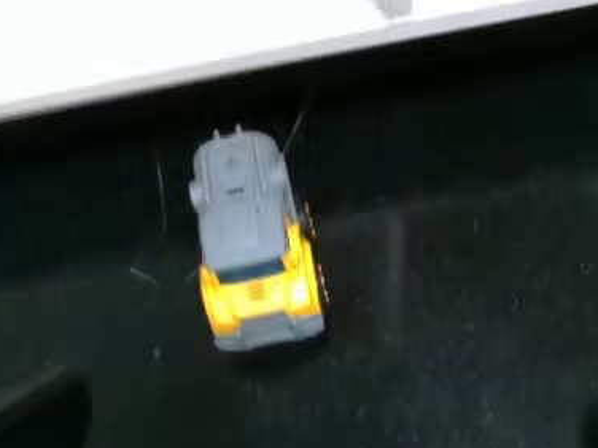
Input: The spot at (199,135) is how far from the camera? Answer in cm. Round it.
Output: about 38 centimeters
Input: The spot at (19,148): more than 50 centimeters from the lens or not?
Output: no
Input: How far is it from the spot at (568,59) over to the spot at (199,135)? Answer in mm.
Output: about 277 millimeters
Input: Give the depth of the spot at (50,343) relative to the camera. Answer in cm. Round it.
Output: about 30 centimeters
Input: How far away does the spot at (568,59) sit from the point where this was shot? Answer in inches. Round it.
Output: about 15 inches
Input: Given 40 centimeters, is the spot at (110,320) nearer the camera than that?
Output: yes
